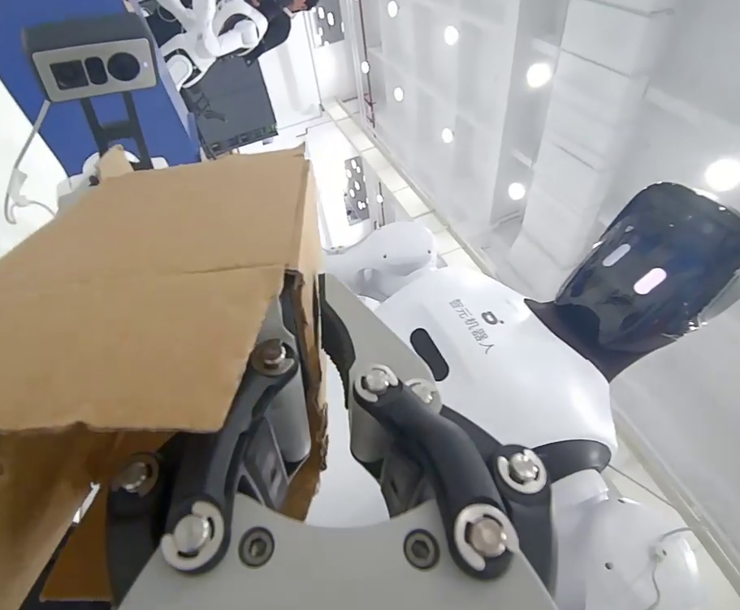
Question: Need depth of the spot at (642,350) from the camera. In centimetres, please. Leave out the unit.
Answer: 51.2

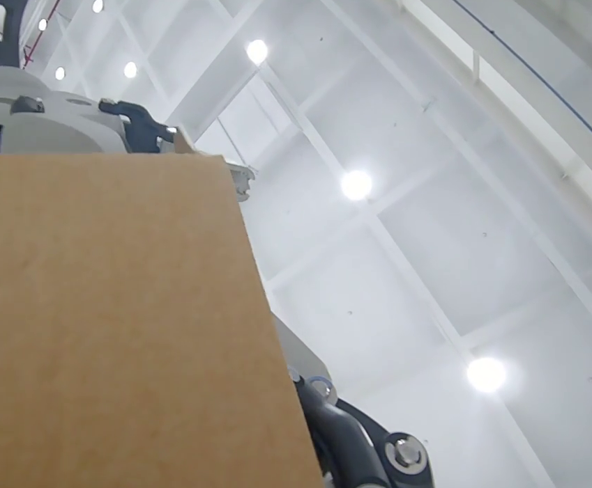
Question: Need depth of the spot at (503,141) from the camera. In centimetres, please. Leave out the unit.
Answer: 490.5

